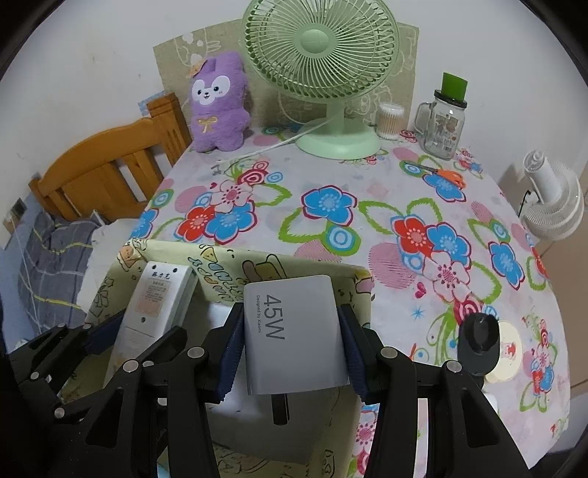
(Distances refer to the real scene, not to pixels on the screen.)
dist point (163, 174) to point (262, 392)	695 millimetres
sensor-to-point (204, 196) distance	338 millimetres
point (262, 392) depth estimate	84 millimetres
